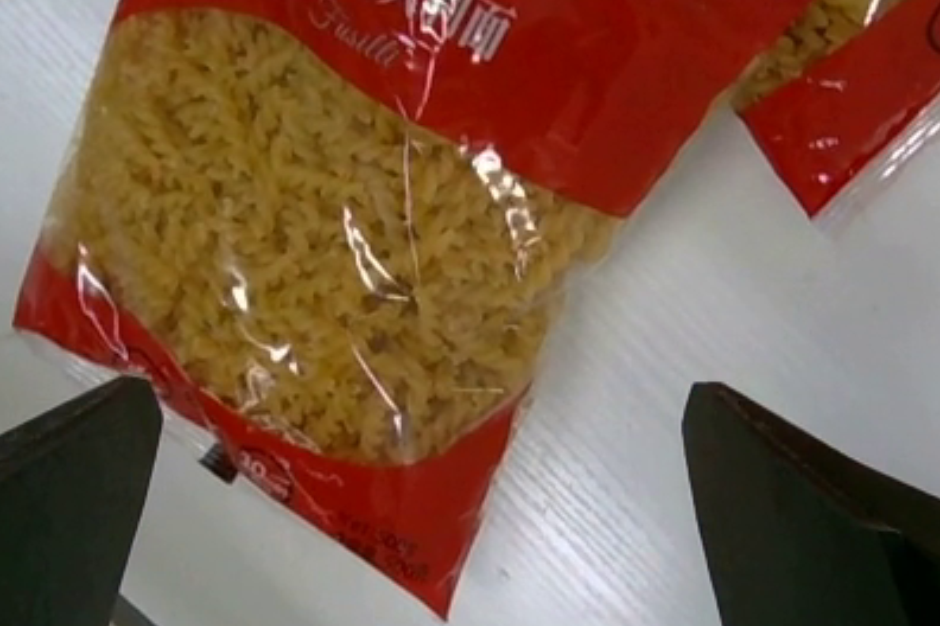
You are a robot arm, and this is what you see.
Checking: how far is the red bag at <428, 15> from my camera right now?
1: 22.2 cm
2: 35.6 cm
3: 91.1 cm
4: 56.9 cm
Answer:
1
